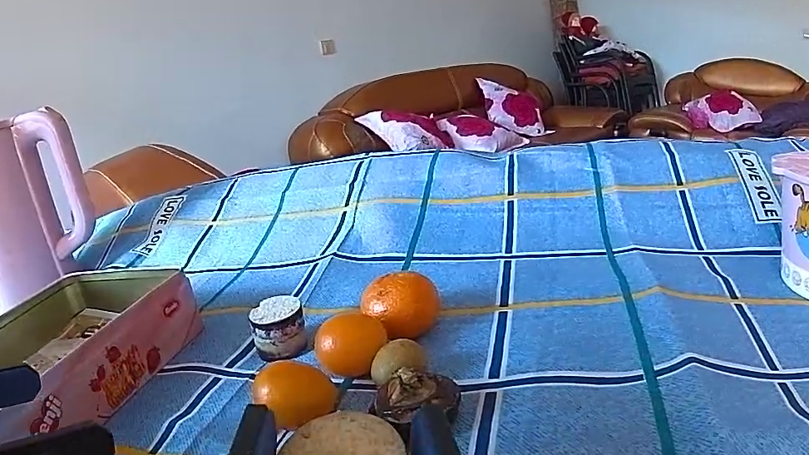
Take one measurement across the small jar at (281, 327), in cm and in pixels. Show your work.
Physical size ~ 3.1 cm
Opposite edges: (252, 331), (304, 324)
Apparent size = sqrt((304 - 252)**2 + (331 - 324)**2) = 52 px
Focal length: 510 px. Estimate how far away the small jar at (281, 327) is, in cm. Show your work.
Depth = focal length * physical size / apparent size = 510 * 3.1 / 52 = 30.4 cm
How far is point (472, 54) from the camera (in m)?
3.326
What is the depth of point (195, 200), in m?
0.576
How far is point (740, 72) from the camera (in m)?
2.478
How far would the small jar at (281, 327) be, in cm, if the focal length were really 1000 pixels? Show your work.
Depth = focal length * physical size / apparent size = 1000 * 3.1 / 52 = 59.6 cm
